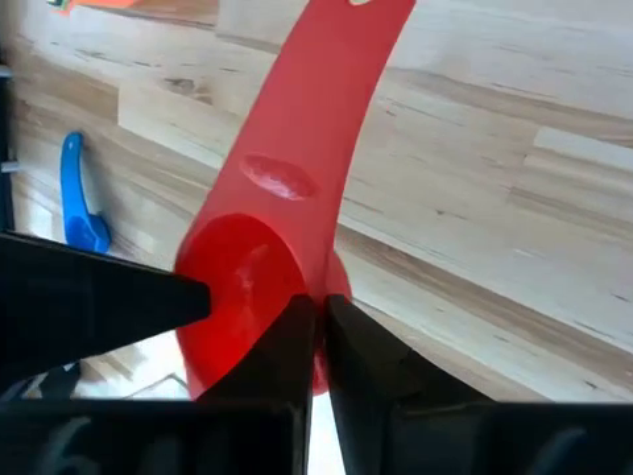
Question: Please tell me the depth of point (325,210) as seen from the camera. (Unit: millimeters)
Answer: Approx. 107 millimeters.

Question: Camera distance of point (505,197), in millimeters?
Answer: Approx. 226 millimeters.

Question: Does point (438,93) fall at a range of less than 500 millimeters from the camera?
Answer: Yes.

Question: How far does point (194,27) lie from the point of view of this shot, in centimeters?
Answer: Approx. 29.6 centimeters.

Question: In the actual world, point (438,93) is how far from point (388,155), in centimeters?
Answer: Approx. 4.2 centimeters.

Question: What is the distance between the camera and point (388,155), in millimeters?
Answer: Approx. 250 millimeters.

